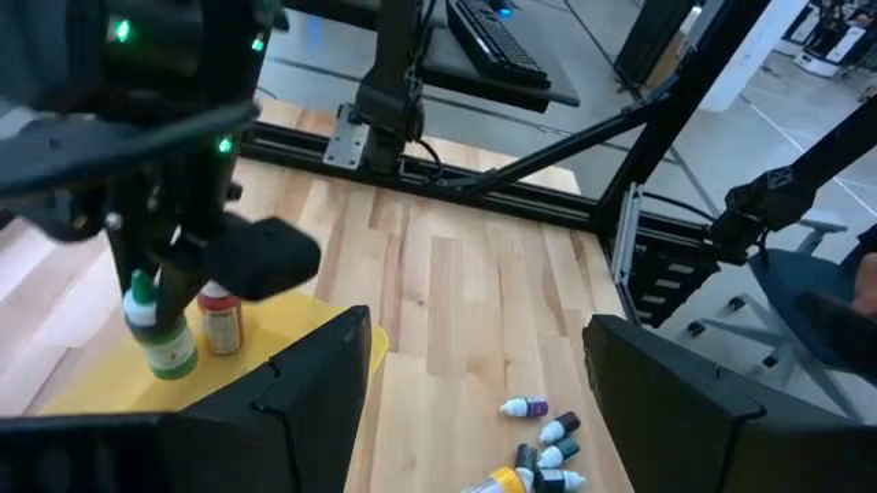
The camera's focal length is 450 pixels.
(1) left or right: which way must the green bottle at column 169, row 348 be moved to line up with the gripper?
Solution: right
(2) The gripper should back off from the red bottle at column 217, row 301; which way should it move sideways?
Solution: right
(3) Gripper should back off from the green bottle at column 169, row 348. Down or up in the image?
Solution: up
